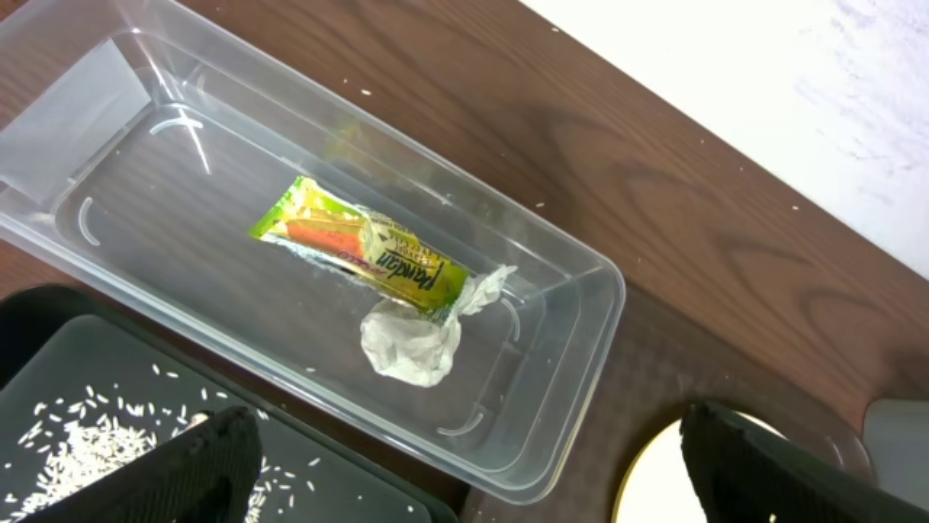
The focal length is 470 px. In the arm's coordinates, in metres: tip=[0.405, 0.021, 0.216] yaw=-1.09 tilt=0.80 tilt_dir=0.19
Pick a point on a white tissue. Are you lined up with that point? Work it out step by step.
White tissue: at (411, 346)
Going straight down, the gripper lands at: (368, 415)
Gap right in the picture ≈ 0.021 m
Gap up in the picture ≈ 0.041 m
Picture right, in the arm's axes = (cos(yaw), sin(yaw)) = (cos(-1.09), sin(-1.09)) = (0.462, -0.887)
Picture up, in the arm's axes = (-sin(yaw), cos(yaw)) = (0.887, 0.462)
Move = gap right · picture right + gap up · picture up = 0.021 · (0.462, -0.887) + 0.041 · (0.887, 0.462) = (0.046, 0.000) m
Goal = tip + move = (0.405, 0.021) + (0.046, 0.000) = (0.451, 0.021) m
Length of the move = √(0.046² + 0.000²) = 0.046 m
Lined up (within 0.02 m)? 0.046 ≥ 0.02, so no
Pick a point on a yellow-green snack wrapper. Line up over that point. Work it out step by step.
Yellow-green snack wrapper: at (353, 238)
Going straight down, the gripper lands at: (368, 415)
Gap right in the picture ≈ -0.017 m
Gap up in the picture ≈ 0.107 m
Picture right, in the arm's axes = (cos(yaw), sin(yaw)) = (cos(-1.09), sin(-1.09)) = (0.462, -0.887)
Picture up, in the arm's axes = (-sin(yaw), cos(yaw)) = (0.887, 0.462)
Move = gap right · picture right + gap up · picture up = -0.017 · (0.462, -0.887) + 0.107 · (0.887, 0.462) = (0.087, 0.065) m
Goal = tip + move = (0.405, 0.021) + (0.087, 0.065) = (0.492, 0.086) m
Length of the move = √(0.087² + 0.065²) = 0.109 m
Already lined up (within 0.02 m)? 0.109 ≥ 0.02, so no
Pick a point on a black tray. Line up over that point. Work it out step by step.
Black tray: at (76, 347)
Going straight down, the gripper lands at: (368, 415)
Gap right in the picture ≈ -0.165 m
Gap up in the picture ≈ 0.034 m
Picture right, in the arm's axes = (cos(yaw), sin(yaw)) = (cos(-1.09), sin(-1.09)) = (0.462, -0.887)
Picture up, in the arm's axes = (-sin(yaw), cos(yaw)) = (0.887, 0.462)
Move = gap right · picture right + gap up · picture up = -0.165 · (0.462, -0.887) + 0.034 · (0.887, 0.462) = (-0.046, 0.162) m
Goal = tip + move = (0.405, 0.021) + (-0.046, 0.162) = (0.359, 0.183) m
Length of the move = √((-0.046)² + 0.162²) = 0.168 m
Already lined up (within 0.02 m)? 0.168 ≥ 0.02, so no
